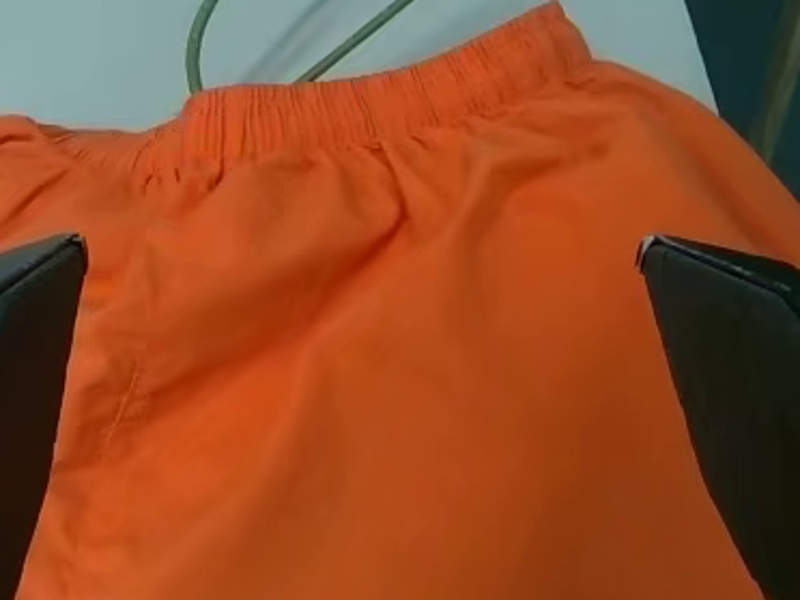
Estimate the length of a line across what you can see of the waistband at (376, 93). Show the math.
Actual size ~ 17.6 cm
Edge pixels: (105, 162), (584, 41)
Size in the image = sqrt((584 - 105)**2 + (162 - 41)**2) = 494 px
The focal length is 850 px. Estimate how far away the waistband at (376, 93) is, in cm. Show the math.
Distance from the camera = focal length * actual size / size in the image = 850 * 17.6 / 494 = 30.3 cm
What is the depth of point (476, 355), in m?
0.239
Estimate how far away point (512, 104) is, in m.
0.282
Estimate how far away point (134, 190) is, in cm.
30.2
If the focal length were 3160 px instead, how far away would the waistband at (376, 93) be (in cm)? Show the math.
Distance from the camera = focal length * actual size / size in the image = 3160 * 17.6 / 494 = 112.6 cm
